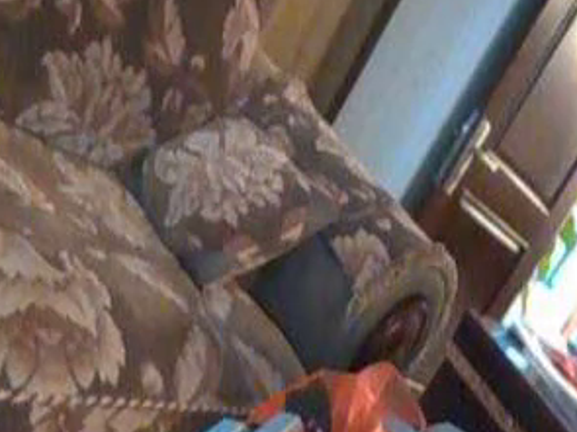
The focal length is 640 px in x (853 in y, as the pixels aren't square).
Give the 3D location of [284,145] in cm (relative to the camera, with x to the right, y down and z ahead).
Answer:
(-1.1, -13.4, 157.3)

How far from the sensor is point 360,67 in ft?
10.125

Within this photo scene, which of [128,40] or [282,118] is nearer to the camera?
[128,40]

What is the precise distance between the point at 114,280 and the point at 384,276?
1.926 ft

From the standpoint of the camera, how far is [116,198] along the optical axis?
1357 millimetres

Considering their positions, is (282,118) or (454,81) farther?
(454,81)

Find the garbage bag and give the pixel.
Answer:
(343, 425)

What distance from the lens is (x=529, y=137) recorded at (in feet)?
8.338

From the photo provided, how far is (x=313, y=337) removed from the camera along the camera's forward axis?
1359mm

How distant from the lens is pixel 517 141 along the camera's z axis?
8.243ft

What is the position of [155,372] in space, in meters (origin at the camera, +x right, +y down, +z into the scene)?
(-0.196, 0.171, 0.940)

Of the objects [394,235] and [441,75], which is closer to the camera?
[394,235]

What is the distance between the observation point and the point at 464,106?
8.137 feet

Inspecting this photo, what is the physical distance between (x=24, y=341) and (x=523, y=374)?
1.902 ft

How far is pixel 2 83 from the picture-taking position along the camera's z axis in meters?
1.217

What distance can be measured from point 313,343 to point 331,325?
0.048 meters

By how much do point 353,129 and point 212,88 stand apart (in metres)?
1.371

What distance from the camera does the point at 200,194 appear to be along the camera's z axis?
135.5 cm
